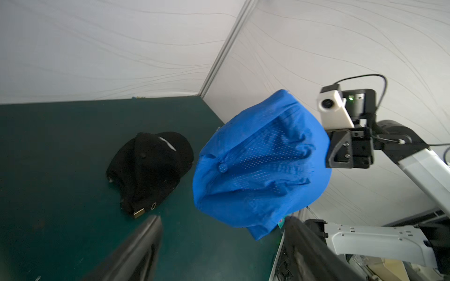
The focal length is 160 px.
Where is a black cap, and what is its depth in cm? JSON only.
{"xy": [150, 163], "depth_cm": 38.1}
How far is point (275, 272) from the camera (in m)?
0.457
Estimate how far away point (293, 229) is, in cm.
8.6
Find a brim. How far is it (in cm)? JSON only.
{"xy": [175, 138], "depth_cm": 54.1}
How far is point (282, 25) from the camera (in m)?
0.669
